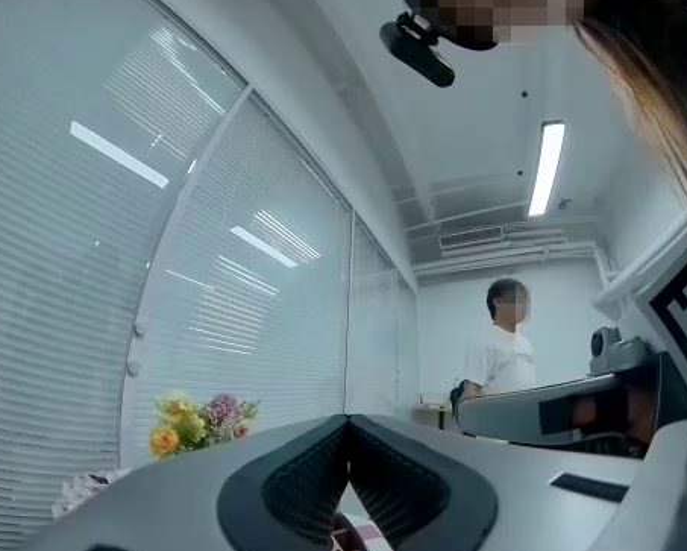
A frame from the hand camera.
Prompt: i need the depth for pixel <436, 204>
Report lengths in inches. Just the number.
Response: 108.3

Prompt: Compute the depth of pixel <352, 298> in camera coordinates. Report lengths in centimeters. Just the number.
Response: 147.5

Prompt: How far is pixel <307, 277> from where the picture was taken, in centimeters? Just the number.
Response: 110.6

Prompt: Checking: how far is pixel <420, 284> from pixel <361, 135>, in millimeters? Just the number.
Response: 2106

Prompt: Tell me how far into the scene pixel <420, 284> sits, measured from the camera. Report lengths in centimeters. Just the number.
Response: 324.7

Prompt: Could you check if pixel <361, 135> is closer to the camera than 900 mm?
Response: Nope

